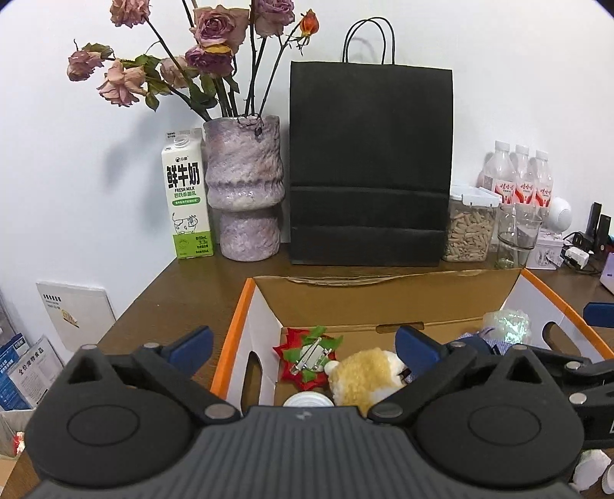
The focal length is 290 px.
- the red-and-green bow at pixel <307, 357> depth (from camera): 9.1 inches
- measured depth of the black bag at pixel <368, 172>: 16.6 inches
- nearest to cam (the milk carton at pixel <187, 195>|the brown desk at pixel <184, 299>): The brown desk
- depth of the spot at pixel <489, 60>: 15.5 inches
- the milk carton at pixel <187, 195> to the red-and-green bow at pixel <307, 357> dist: 14.5 inches
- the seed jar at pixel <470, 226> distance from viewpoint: 17.2 inches
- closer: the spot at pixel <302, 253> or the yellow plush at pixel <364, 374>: The yellow plush at pixel <364, 374>
